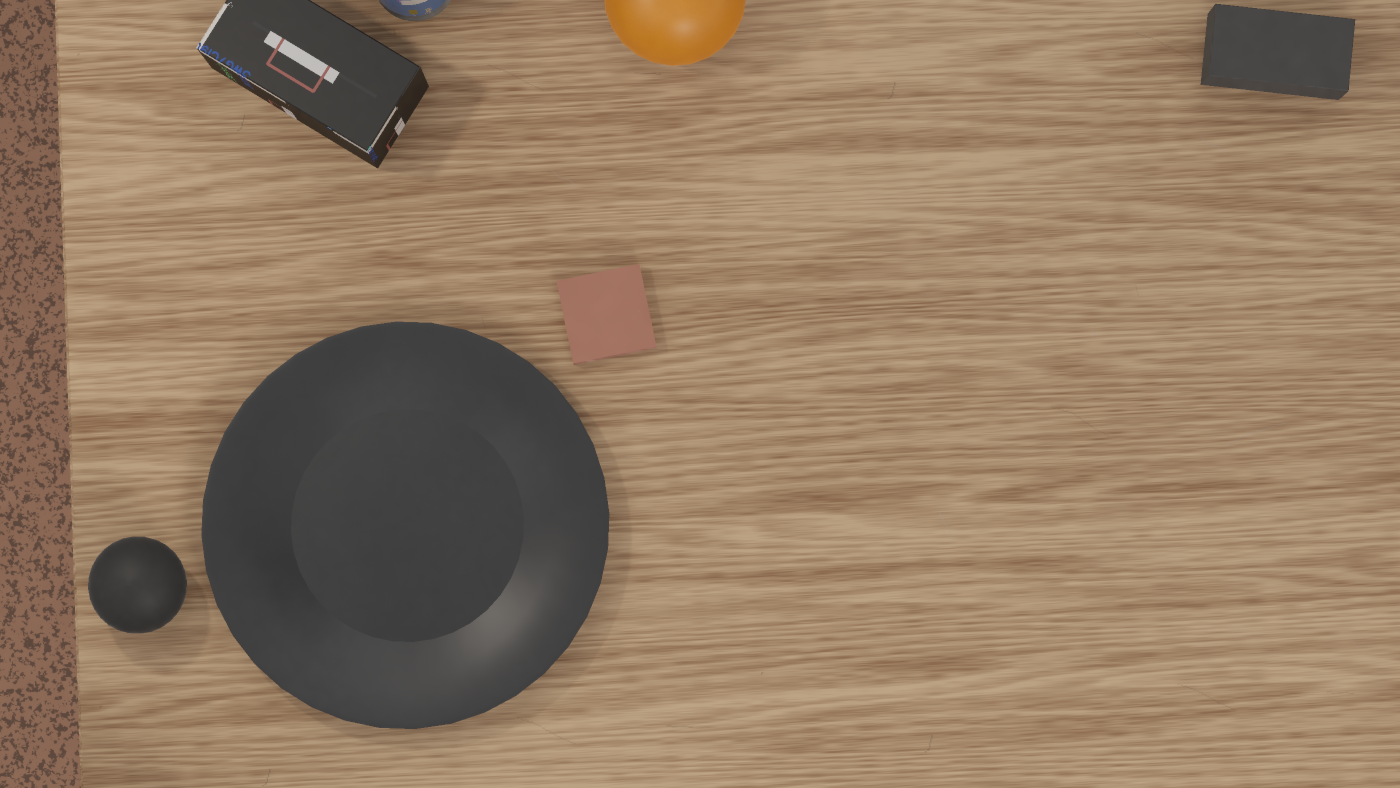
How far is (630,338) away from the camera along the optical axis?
1907 millimetres

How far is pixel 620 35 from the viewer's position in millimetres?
1887

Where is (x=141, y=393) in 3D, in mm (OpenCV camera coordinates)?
(-332, 0, 1912)

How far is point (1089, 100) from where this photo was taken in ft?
6.334

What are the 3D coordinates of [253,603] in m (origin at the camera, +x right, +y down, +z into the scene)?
(-0.262, 0.123, 1.888)

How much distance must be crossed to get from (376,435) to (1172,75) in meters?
0.523

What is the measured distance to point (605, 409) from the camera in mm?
1913

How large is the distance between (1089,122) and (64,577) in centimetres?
124.7

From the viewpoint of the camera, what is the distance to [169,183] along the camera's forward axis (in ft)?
6.312

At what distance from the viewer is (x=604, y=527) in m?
1.889

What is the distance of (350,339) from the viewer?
189.9 centimetres

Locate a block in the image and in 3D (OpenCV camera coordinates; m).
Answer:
(1278, 51), at (0.342, -0.203, 1.903)

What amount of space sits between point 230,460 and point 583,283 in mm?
233

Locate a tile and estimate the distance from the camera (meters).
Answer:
(606, 314), 1.908 meters

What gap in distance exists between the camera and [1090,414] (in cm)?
191.4
